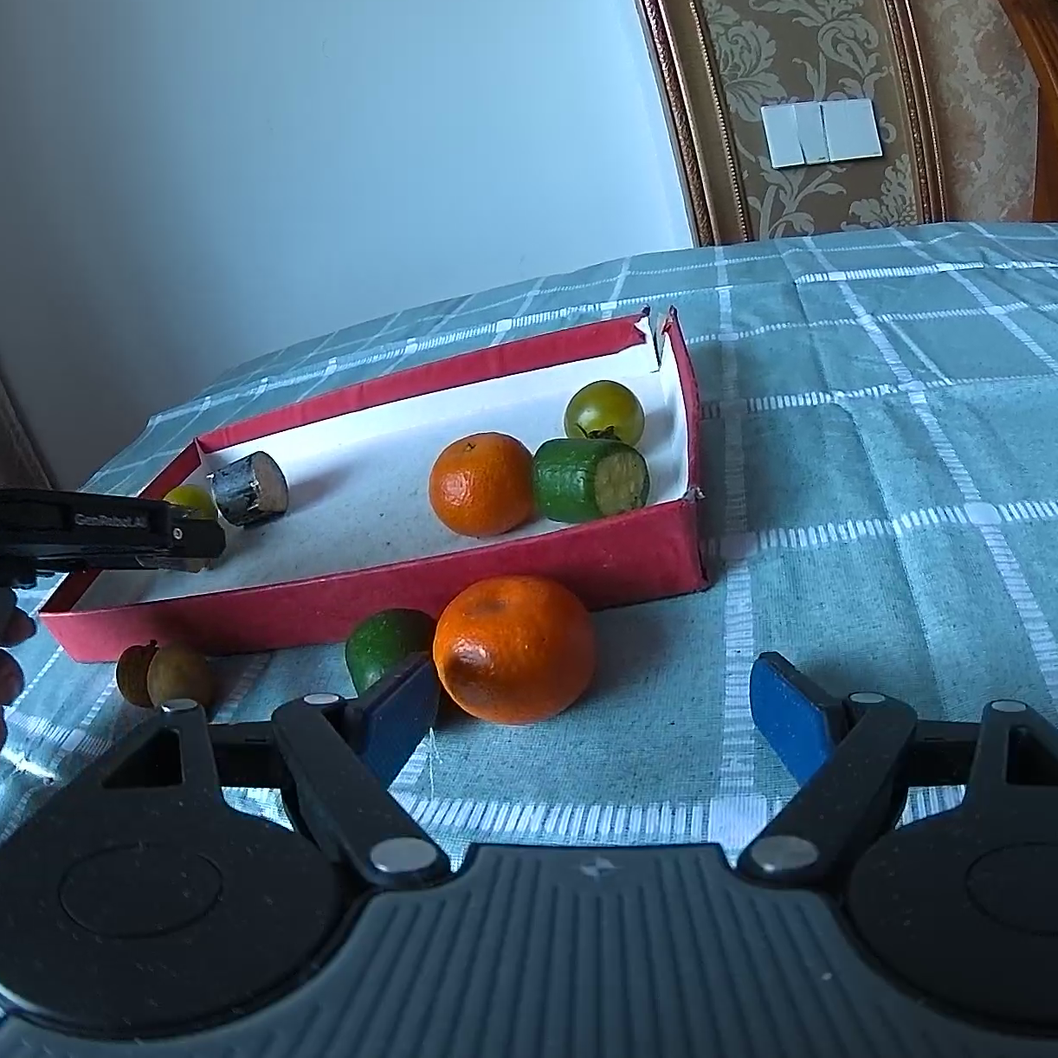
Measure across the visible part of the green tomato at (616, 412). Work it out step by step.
Real size ≈ 3.3 cm
Edge pixels: (567, 406), (644, 416)
Apparent size = sqrt((644 - 567)^2 + (416 - 406)^2) = 78 px
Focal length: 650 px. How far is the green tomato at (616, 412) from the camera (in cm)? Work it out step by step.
Depth = focal length * real size / apparent size = 650 * 3.3 / 78 = 27.5 cm
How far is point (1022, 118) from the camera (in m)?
0.752
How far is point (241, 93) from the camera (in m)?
0.673
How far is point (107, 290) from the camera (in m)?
0.774
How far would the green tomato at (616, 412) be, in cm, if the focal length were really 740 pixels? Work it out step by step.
Depth = focal length * real size / apparent size = 740 * 3.3 / 78 = 31.3 cm
